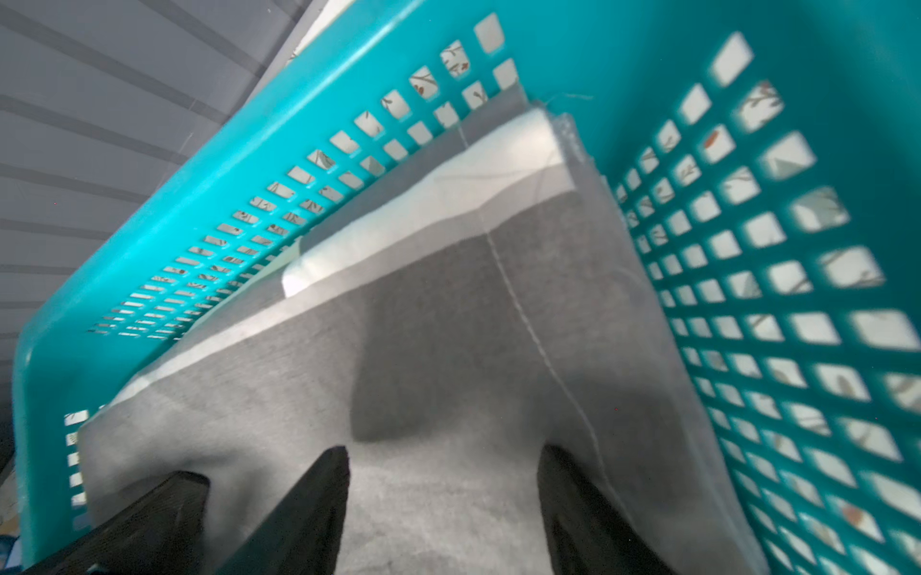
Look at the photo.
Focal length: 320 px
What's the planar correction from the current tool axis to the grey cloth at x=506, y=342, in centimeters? 1.5 right, 3.5 up
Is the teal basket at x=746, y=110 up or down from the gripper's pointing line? up
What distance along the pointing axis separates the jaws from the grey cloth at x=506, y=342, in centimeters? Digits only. 1.0
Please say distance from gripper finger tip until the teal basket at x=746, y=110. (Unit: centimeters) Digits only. 10.5
